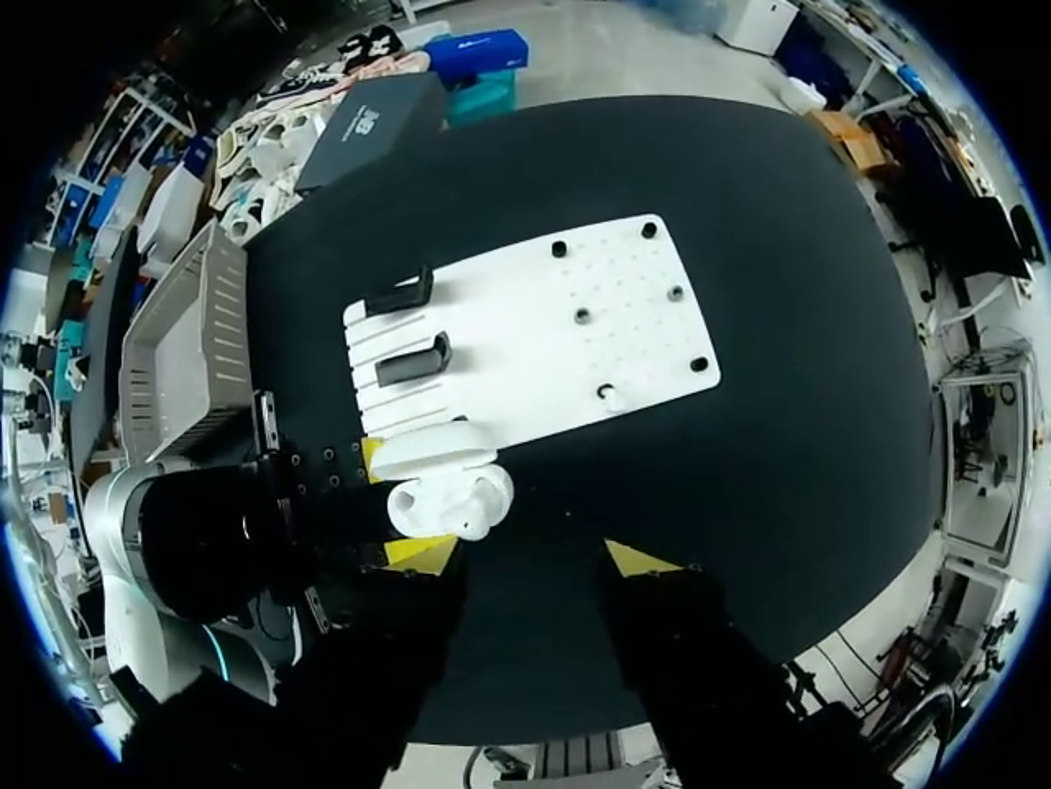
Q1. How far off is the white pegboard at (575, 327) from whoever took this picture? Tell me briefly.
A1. The white pegboard at (575, 327) sits about 0.262 meters away.

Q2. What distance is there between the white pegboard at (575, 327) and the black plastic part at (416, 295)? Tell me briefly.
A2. Roughly 0.129 meters in a straight line.

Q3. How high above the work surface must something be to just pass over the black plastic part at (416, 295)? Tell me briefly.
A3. Its top is 0.043 meters up.

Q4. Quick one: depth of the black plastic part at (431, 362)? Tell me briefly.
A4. The black plastic part at (431, 362) sits about 0.244 meters away.

